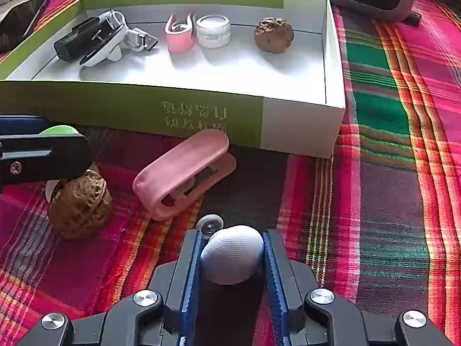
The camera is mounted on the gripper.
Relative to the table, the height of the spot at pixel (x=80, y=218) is 19 millimetres.
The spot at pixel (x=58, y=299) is 0 millimetres above the table.
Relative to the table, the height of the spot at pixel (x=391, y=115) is 0 millimetres.
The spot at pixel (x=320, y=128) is 23 millimetres above the table.
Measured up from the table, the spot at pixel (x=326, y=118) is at 29 millimetres.
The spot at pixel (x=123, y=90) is 34 millimetres above the table.
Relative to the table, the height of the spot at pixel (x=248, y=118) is 24 millimetres.
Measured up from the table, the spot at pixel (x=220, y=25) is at 19 millimetres.
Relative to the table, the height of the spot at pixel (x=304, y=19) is 17 millimetres.
